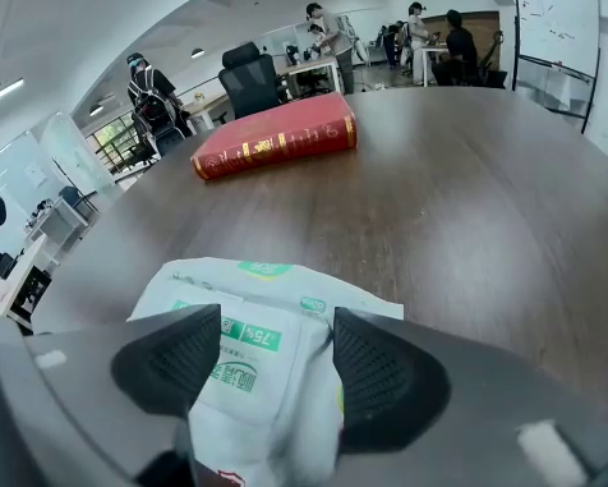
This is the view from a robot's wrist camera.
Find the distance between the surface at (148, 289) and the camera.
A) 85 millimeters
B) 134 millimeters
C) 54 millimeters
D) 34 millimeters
B
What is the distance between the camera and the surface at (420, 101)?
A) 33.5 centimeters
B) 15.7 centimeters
A
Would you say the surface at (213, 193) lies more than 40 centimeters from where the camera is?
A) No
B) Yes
A
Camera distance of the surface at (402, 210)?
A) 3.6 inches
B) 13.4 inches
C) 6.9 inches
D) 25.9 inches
C
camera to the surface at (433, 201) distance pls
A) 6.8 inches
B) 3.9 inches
A
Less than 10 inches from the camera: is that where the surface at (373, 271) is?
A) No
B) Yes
B
